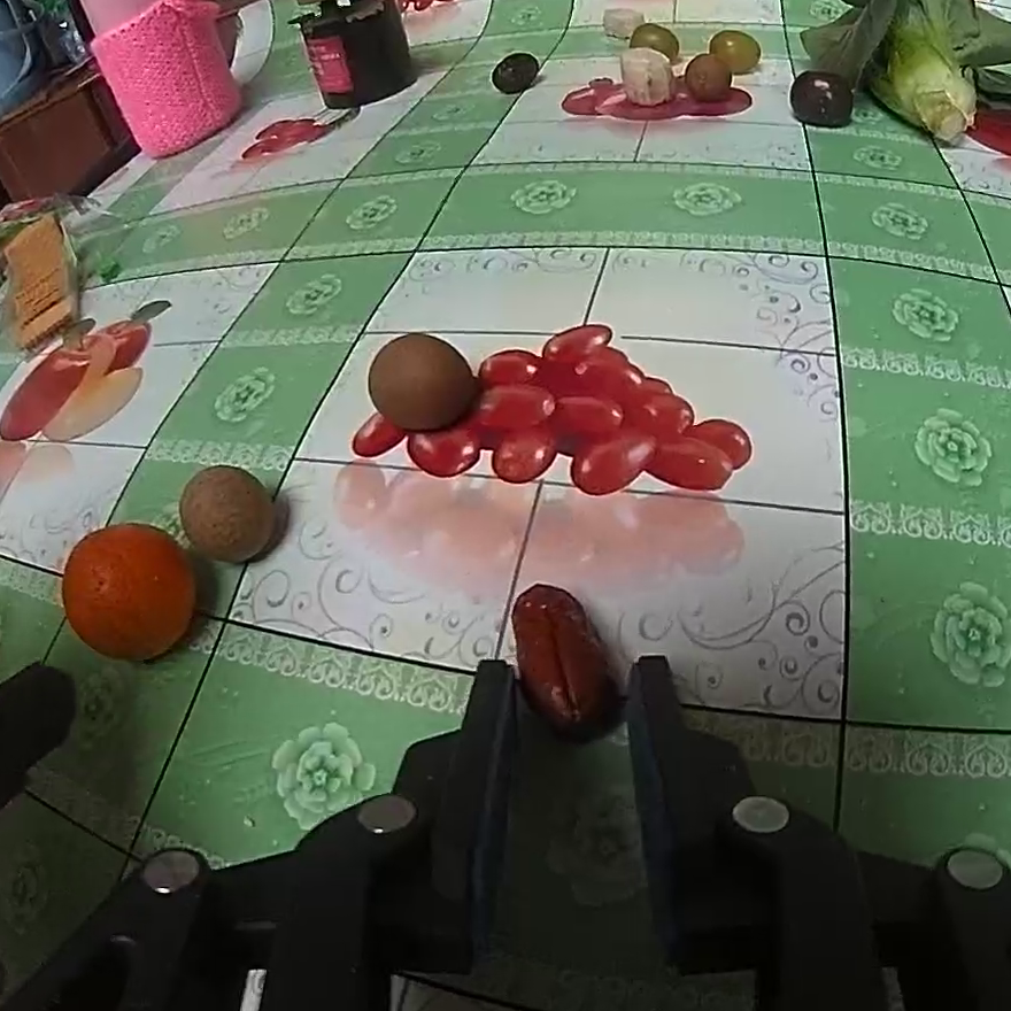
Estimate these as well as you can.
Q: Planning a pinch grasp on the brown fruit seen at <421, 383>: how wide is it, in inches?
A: Looks like 1.0 in.
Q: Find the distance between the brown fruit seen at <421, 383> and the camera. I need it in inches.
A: 6.3 in or so.
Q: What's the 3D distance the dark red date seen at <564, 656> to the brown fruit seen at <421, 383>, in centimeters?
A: My estimate is 7.4 cm.
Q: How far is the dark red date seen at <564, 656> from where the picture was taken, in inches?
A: 4.9 in, roughly.
